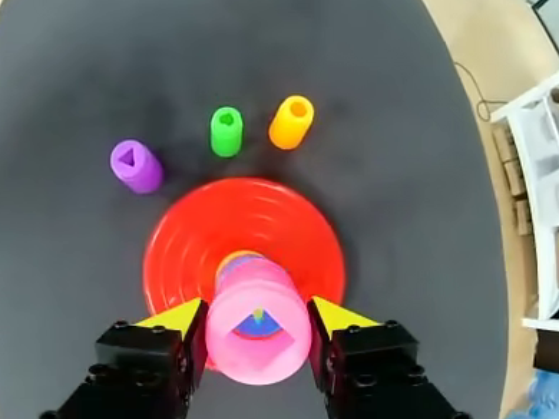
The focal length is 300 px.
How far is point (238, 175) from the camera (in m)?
0.274
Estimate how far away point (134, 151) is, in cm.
21.4
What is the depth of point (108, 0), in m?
0.298
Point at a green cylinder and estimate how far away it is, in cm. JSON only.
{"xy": [225, 129], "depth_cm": 22.6}
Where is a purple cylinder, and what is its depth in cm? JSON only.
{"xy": [136, 167], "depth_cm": 21.2}
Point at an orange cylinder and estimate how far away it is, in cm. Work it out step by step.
Pixel: (293, 119)
Edge pixels: (275, 114), (306, 130)
Apparent span = √((306 - 275)² + (130 - 114)²) = 35 px
Actual span ≈ 2.8 cm
Distance from the camera = focal length × actual span / apparent span = 300 × 2.8 / 35 = 24.0 cm
